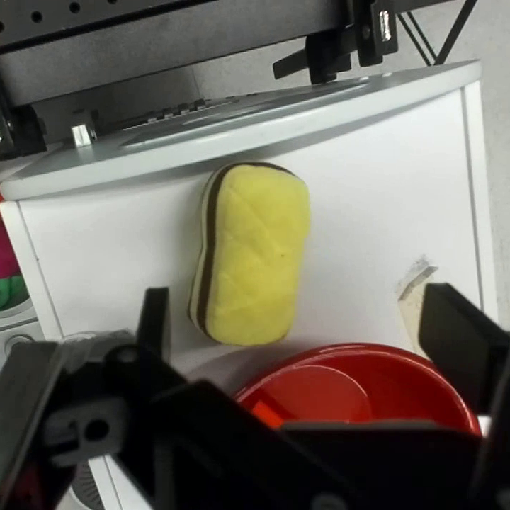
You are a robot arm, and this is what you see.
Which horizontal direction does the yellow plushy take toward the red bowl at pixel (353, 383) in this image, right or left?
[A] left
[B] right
B
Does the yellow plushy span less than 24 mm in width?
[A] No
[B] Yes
A
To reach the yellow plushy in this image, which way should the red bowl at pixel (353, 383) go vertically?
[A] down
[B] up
B
